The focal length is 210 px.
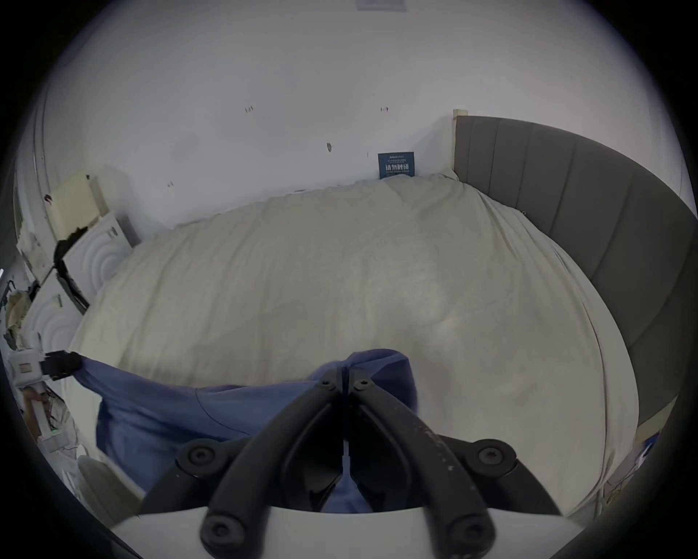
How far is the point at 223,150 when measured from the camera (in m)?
0.772

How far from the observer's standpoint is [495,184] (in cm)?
51.0

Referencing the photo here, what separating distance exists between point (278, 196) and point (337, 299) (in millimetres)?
848

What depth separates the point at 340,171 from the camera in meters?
0.905

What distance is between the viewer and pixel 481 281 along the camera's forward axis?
1.056 feet

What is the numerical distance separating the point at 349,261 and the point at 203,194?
1048mm

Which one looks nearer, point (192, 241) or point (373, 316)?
point (373, 316)

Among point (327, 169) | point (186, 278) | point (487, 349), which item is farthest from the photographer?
point (327, 169)

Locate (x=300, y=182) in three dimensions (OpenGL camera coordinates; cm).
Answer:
(-24.1, 48.2, -93.1)

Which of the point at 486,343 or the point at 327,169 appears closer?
the point at 486,343

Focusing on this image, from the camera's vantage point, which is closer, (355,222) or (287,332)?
(287,332)

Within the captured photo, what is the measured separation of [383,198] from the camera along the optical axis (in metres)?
0.653

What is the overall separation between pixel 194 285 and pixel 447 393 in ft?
1.932

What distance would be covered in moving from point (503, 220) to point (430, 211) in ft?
0.670

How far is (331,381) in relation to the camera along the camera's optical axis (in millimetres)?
93

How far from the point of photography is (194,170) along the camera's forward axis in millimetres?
807

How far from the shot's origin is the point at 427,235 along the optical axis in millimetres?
444

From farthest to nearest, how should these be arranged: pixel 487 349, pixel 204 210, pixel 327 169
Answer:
pixel 204 210
pixel 327 169
pixel 487 349

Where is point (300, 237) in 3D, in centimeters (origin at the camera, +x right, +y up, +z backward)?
(-12.9, 11.3, -52.7)

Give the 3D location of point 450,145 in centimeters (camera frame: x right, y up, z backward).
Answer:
(48.3, 64.3, -77.0)

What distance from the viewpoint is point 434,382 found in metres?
0.230

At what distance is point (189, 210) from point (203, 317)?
1.014m
